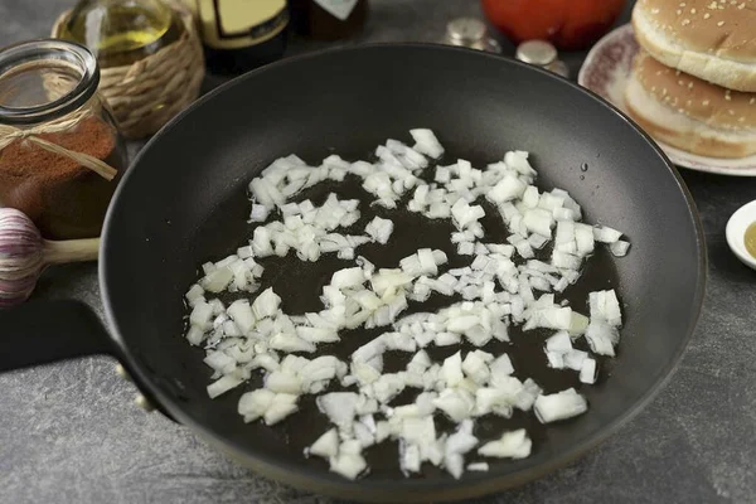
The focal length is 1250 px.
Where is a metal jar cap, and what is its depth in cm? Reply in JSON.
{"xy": [470, 34], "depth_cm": 72.2}
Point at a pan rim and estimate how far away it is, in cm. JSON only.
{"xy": [401, 486], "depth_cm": 47.7}
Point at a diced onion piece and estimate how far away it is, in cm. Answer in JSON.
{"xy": [560, 406], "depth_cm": 52.8}
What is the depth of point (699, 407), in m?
0.565
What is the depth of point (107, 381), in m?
0.580
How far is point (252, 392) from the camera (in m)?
0.541
